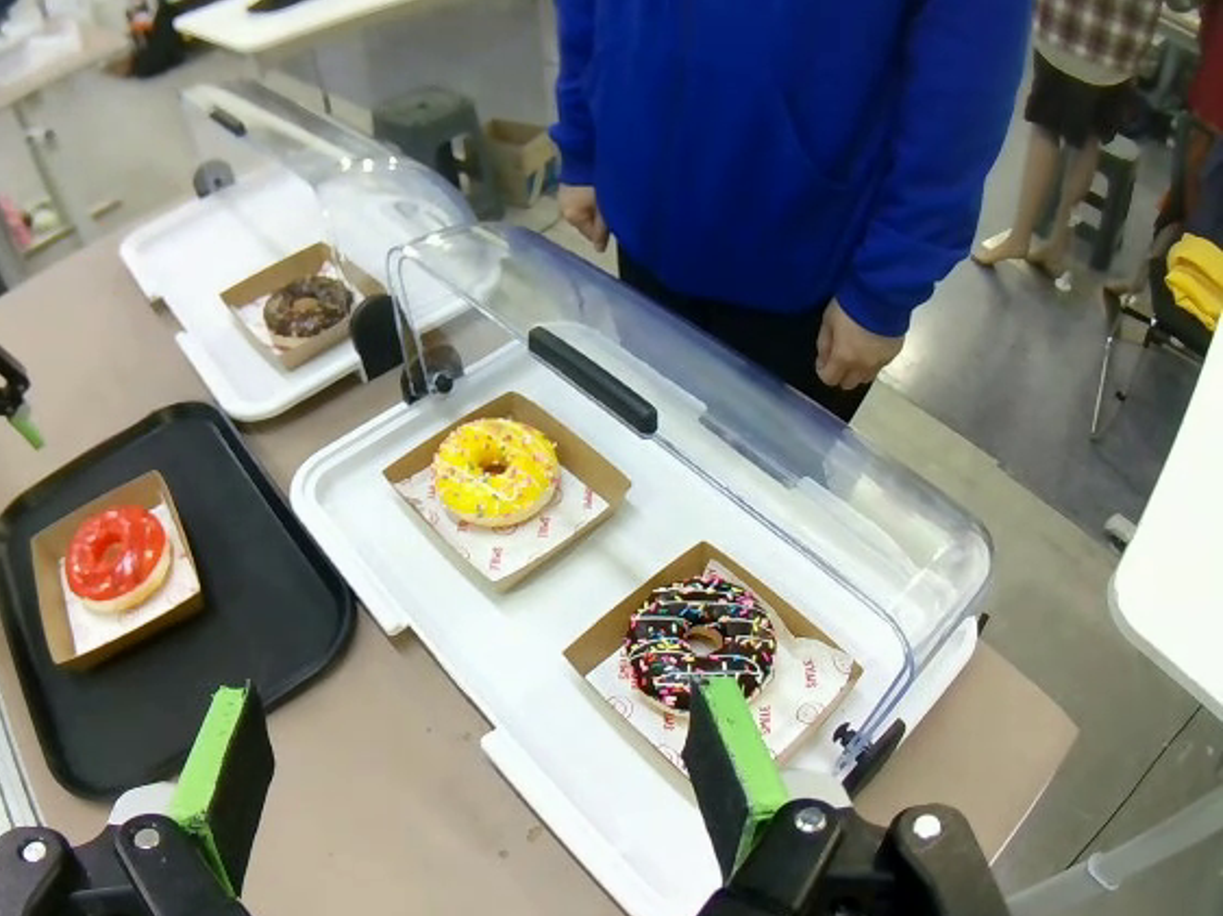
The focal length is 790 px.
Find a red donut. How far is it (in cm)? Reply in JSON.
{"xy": [118, 549], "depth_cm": 56.0}
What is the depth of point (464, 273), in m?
0.526
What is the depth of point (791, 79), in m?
0.537
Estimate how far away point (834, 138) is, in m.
0.557
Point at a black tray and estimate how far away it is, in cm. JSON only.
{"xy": [118, 723], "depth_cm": 49.9}
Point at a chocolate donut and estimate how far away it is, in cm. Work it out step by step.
Position in the image: (316, 303)
Edge pixels: (267, 327), (347, 287)
Size in the image = √((347 - 267)² + (327 - 287)²) = 89 px
True size ≈ 9.0 cm
Depth = focal length × true size / size in the image = 790 × 9.0 / 89 = 79.9 cm
